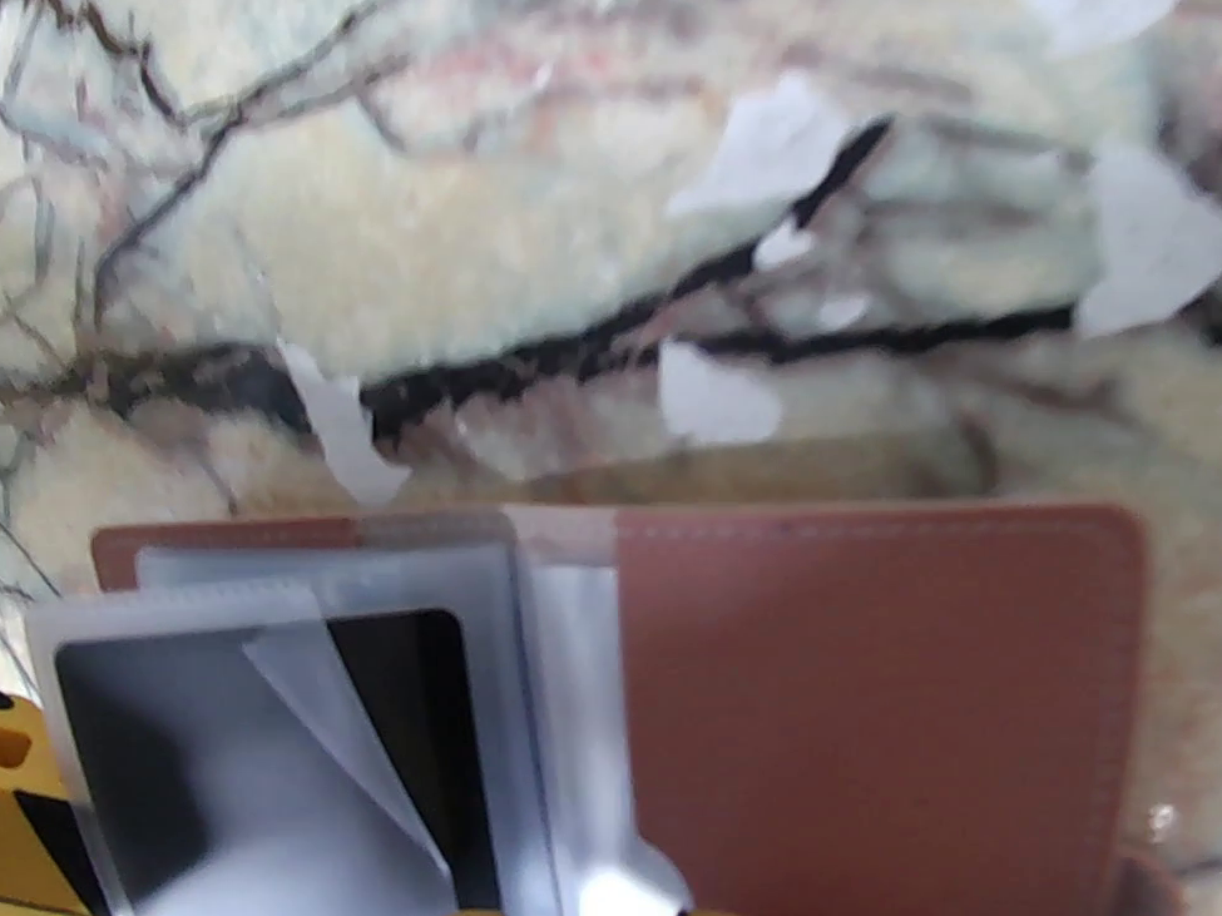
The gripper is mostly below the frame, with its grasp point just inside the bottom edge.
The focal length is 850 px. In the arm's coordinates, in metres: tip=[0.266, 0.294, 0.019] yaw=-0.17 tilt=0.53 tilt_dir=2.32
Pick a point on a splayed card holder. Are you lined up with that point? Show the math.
Splayed card holder: at (842, 726)
Where the gripper would land: (645, 849)
Gap right in the image ≈ 0.022 m
Gap up in the image ≈ 0.023 m
Image right, in the arm's axes = (cos(yaw), sin(yaw)) = (cos(-0.17), sin(-0.17)) = (0.986, -0.169)
Image up, in the arm's axes = (-sin(yaw), cos(yaw)) = (0.169, 0.986)
Move = gap right * image right + gap up * image up = 0.022 * (0.986, -0.169) + 0.023 * (0.169, 0.986) = (0.026, 0.019) m
New position = tip + move = (0.266, 0.294) + (0.026, 0.019) = (0.292, 0.313) m
Distance to move = sqrt(0.026^2 + 0.019^2) = 0.032 m
Lined up (within 0.02 m)? 0.032 >= 0.02, so no
